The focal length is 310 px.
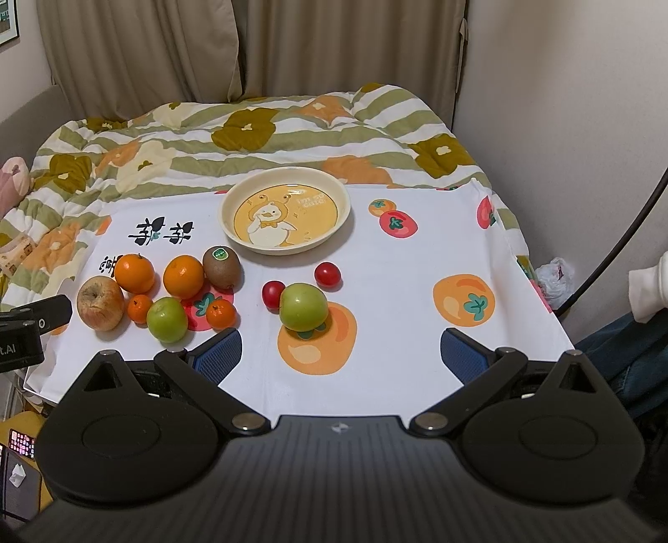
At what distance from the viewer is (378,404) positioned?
29.7 centimetres

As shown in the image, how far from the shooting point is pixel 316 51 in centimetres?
120.7

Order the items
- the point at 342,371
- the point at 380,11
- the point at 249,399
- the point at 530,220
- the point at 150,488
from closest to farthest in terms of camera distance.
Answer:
the point at 150,488 → the point at 249,399 → the point at 342,371 → the point at 530,220 → the point at 380,11

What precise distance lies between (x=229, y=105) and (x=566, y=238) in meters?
1.333

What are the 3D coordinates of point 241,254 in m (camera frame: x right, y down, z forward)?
(-0.138, -0.005, 0.433)

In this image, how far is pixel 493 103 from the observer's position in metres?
1.041

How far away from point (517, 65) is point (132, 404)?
4.138ft

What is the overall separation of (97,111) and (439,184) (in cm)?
178.8

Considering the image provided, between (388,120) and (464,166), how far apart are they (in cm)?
40.7

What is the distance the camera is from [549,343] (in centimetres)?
27.9

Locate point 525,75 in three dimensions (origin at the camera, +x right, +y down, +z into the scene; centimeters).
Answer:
(65.2, -63.5, 79.5)

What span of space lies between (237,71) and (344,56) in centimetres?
49.8

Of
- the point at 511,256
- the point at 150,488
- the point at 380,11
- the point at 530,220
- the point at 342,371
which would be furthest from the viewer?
the point at 380,11

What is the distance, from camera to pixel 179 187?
2.836 feet

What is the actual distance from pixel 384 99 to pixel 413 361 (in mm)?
1093

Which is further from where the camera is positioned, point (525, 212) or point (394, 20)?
point (394, 20)

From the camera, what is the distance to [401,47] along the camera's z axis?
121.2 cm

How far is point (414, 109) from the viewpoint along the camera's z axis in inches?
42.29

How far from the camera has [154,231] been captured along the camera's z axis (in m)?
0.468

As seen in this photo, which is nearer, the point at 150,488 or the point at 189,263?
the point at 150,488

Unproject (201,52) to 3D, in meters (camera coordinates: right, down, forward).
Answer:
(-0.593, -0.896, 1.037)

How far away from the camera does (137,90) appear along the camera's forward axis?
1205mm

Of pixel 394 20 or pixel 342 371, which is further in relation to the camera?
pixel 394 20
